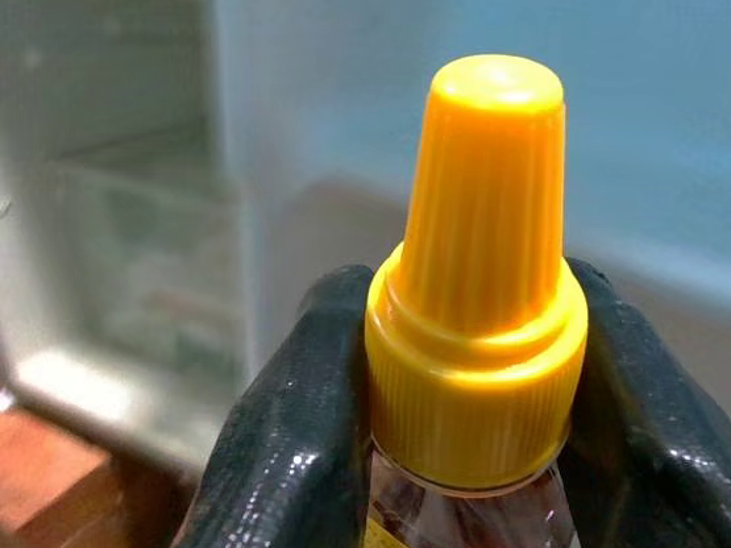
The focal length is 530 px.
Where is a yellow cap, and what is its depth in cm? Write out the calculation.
Position in the image: (478, 316)
Edges: (476, 55), (476, 488)
Span in the image = 488 - 55 = 433 px
Actual span ≈ 5.3 cm
Depth = focal length * actual span / span in the image = 530 * 5.3 / 433 = 6.5 cm
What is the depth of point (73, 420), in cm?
55.5
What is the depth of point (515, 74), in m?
0.059
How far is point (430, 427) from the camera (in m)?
0.064
